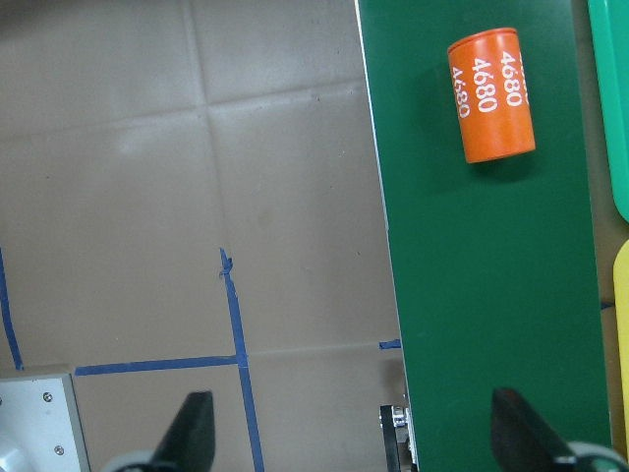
The spot at [105, 49] vs the spot at [486, 419]: how much deeper into the scene is the first? (Unit: centimetres) Round it. Write numbers in words. eight centimetres
From the camera, how far is the spot at [420, 351]? (Unit: centimetres) Round it. Write numbers in words. thirty-five centimetres
Need the closer of the spot at [512, 351] and the spot at [153, 230] to the camera. the spot at [512, 351]
depth from camera for the spot at [369, 433]
(Unit: centimetres) Round it. Write numbers in words. forty-four centimetres
What is the distance between the camera and the spot at [202, 118]? (Unit: centimetres) Round it. Write numbers in words. forty-three centimetres
I'd like to know the distance between the spot at [486, 419] and the spot at [420, 351]. (Unit: centimetres) Round it. Write numbers in words. seven centimetres
Let me check the distance from the spot at [105, 49] to the spot at [512, 351]. (Unit: centimetres) Round it. Write numbers in words. forty-five centimetres
